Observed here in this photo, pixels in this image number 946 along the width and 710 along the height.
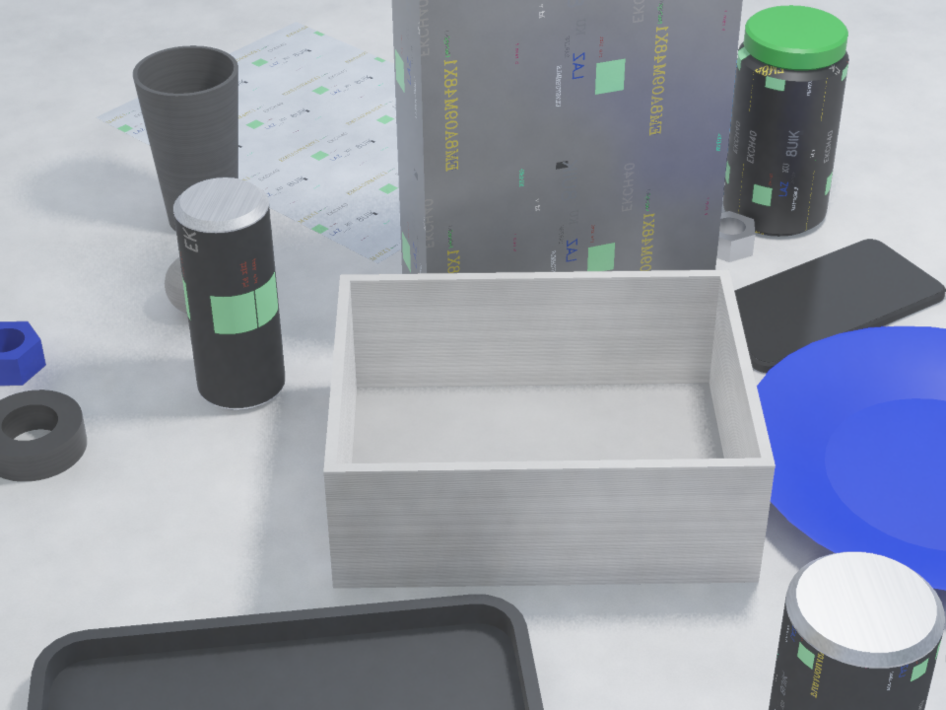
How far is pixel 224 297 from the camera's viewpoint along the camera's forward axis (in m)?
0.944

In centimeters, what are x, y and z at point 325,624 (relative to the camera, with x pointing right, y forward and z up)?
(-7.4, 84.7, -13.6)

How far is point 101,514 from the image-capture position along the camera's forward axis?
0.929 meters

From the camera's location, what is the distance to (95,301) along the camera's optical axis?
42.83 inches

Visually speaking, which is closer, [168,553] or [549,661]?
[549,661]

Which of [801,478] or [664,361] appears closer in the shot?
[801,478]

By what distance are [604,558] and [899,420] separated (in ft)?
0.728

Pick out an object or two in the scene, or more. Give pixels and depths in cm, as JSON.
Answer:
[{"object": "nut", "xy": [735, 237], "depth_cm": 111.2}, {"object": "can", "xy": [231, 292], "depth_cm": 94.2}]

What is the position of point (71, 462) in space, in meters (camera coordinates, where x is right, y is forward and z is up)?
(-0.229, 0.959, -0.062)

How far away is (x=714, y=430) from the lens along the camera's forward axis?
0.978 metres

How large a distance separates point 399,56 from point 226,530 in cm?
28.5

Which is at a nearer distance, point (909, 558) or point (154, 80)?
point (909, 558)

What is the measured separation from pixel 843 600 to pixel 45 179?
717mm

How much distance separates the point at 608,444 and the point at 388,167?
0.340 metres

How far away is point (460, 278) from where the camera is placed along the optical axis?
0.964 m

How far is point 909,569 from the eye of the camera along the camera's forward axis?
2.366 ft

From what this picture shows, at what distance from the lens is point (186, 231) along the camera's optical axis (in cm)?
92.4

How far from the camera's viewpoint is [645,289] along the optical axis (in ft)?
3.180
